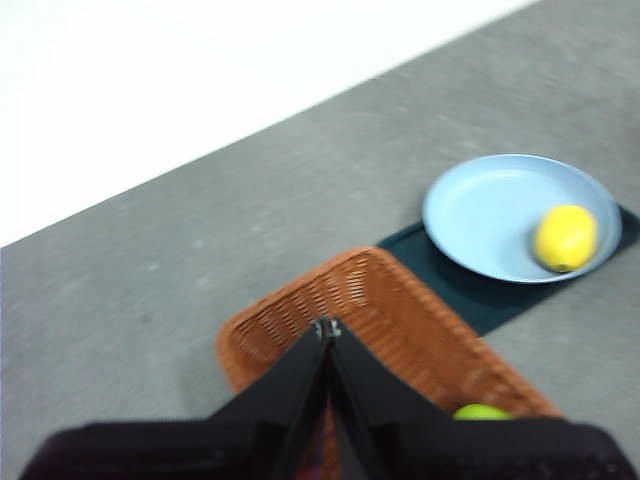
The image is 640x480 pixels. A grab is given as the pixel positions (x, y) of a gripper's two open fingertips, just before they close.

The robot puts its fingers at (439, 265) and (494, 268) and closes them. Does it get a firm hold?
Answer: No

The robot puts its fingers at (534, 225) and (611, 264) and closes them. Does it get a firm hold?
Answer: Yes

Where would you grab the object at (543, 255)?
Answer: [[537, 222], [619, 249]]

